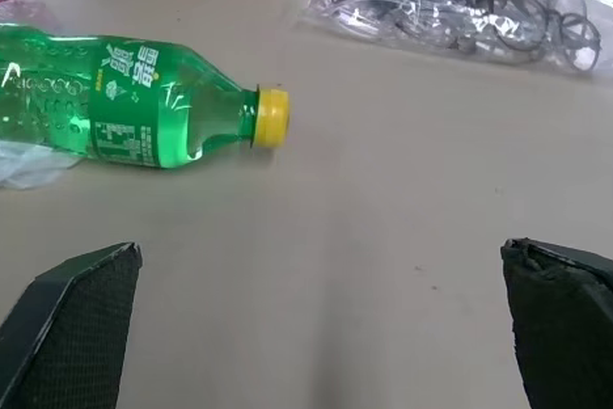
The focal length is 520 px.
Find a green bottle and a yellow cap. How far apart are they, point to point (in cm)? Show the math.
Green bottle: pixel (109, 98), depth ≈ 22.7 cm
Yellow cap: pixel (271, 118), depth ≈ 24.7 cm
Offset across the image ≈ 7.2 cm
Depth offset = 24.7 - 22.7 = 2.0 cm
Straight-line distance = sqrt(offset across the image^2 + depth offset^2) = sqrt(7.2^2 + 2.0^2) = 7.5 cm
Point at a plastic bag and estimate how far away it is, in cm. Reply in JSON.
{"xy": [514, 0], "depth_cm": 39.0}
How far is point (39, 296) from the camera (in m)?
0.072
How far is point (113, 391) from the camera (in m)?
0.086
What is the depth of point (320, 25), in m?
0.426
